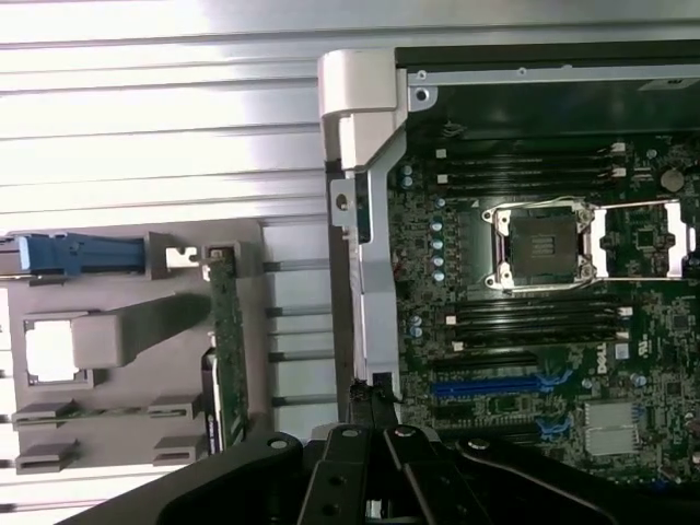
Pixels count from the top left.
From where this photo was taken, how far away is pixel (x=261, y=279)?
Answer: ~38 cm
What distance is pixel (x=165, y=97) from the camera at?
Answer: ~37 cm
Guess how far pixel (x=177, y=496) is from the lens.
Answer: ~8 cm
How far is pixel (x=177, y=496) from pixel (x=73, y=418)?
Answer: ~34 cm
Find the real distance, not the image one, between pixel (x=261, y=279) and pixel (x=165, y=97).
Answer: ~18 cm
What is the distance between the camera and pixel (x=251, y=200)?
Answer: ~38 cm
